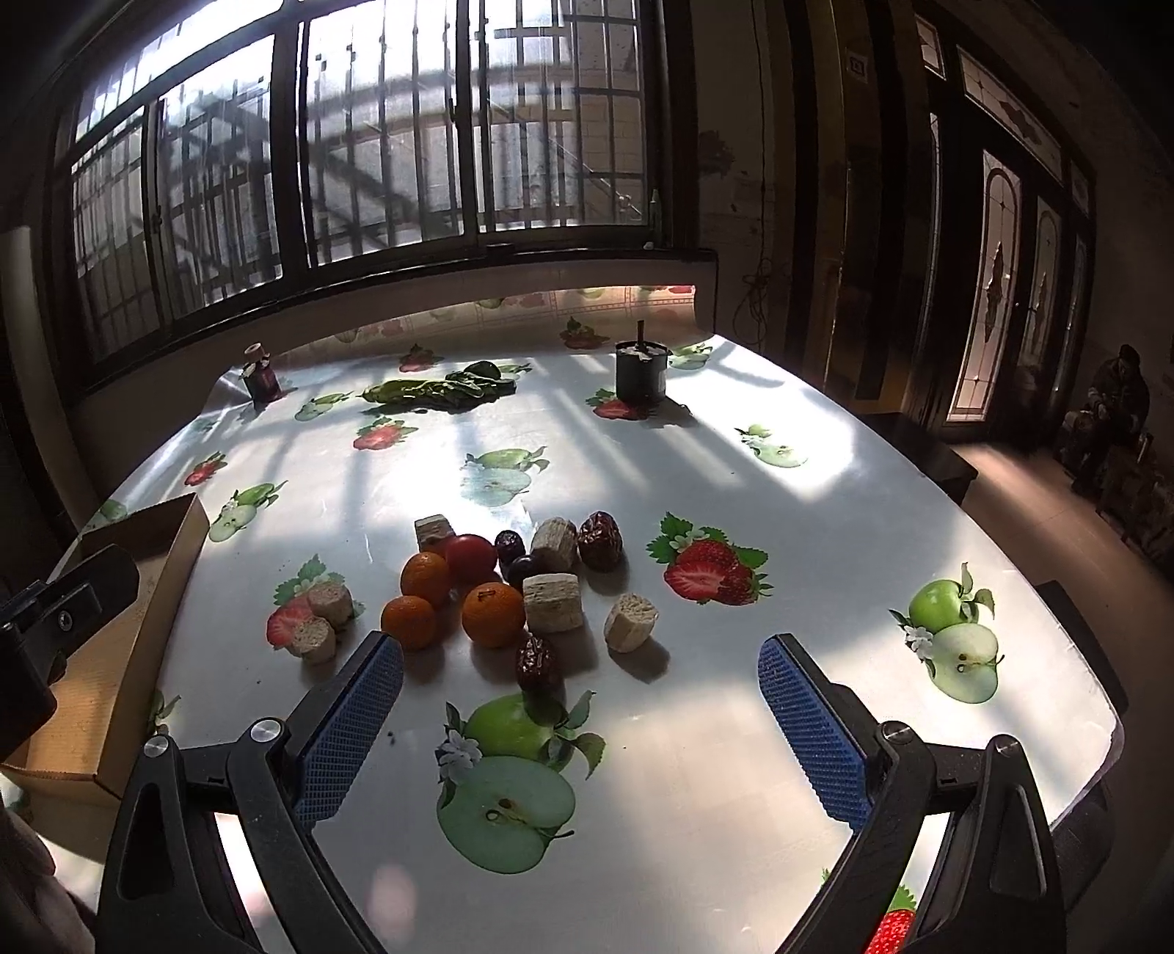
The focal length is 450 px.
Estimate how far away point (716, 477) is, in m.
0.360
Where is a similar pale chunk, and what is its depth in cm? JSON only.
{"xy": [552, 597], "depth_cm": 22.5}
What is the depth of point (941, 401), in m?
1.783
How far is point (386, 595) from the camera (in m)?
0.265
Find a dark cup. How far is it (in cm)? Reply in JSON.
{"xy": [642, 362], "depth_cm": 45.9}
